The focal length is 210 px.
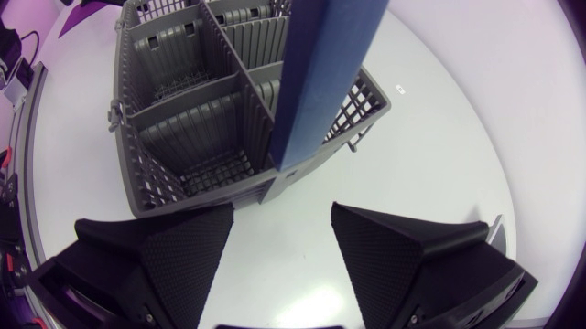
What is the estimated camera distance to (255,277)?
168mm

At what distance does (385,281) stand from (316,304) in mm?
154

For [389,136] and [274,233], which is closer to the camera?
[274,233]

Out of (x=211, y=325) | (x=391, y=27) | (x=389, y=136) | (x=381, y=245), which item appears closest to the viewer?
(x=381, y=245)

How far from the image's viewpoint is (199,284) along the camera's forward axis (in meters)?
0.070

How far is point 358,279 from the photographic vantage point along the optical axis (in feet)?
0.244

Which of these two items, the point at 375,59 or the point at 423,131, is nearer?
the point at 423,131

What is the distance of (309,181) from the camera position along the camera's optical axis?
21.1 centimetres

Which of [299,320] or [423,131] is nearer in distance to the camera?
[299,320]

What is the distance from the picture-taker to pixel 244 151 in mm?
198

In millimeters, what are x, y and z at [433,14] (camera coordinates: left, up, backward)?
(-382, 360, -337)

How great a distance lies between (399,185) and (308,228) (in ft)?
0.428

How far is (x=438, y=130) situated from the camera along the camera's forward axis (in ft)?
0.934

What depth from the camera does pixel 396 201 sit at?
22.2 centimetres

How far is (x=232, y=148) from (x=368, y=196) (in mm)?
155

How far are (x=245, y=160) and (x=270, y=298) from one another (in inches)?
5.47

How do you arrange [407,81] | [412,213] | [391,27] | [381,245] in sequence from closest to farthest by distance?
1. [381,245]
2. [412,213]
3. [407,81]
4. [391,27]

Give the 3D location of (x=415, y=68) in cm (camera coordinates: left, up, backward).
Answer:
(-26.5, 17.3, -33.7)

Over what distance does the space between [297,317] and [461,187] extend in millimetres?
320

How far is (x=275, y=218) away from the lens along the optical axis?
192 mm

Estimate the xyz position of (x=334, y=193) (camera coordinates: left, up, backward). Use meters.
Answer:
(-0.053, -0.041, -0.212)

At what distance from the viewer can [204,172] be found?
193mm

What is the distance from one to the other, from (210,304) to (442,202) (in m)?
0.321
